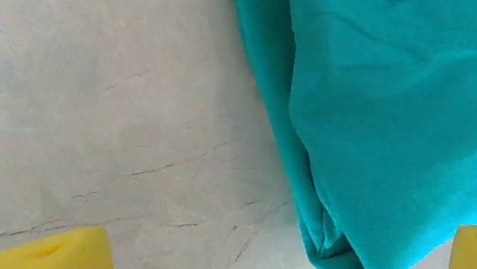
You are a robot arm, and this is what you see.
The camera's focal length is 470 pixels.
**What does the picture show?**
A piece of folded teal fabric lies on a pale, cracked surface, with yellow gripper fingertips at the lower corners.

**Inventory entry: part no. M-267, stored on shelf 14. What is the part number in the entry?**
The part number is M-267.

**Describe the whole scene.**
A teal cloth with soft folds covers the right side of the view. It rests on a light greyish-beige surface marked with thin dark cracks. Yellow gripper tips show at the bottom left and bottom right corners.

**Are you pointing at the shirt at pixel (450,88) closely enough that the miss is under 4 centimetres? (Y/N)**
N.

